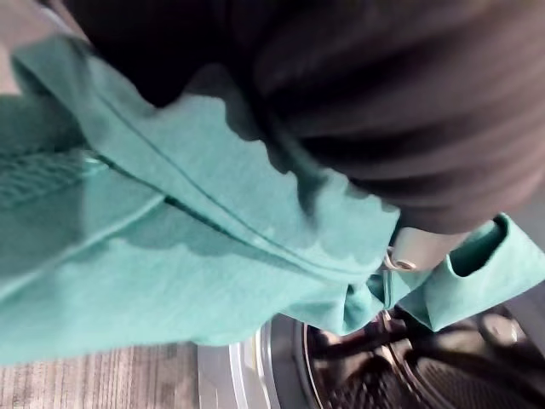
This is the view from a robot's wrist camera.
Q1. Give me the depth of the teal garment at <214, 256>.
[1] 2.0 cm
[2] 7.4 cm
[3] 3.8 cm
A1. [2]

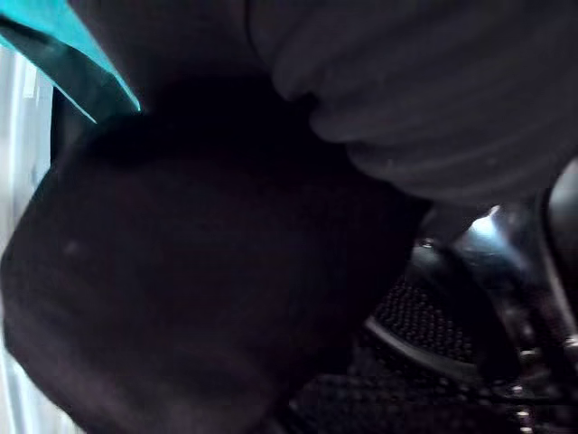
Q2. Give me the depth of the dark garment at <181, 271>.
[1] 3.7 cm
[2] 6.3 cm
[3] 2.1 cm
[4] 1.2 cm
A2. [2]

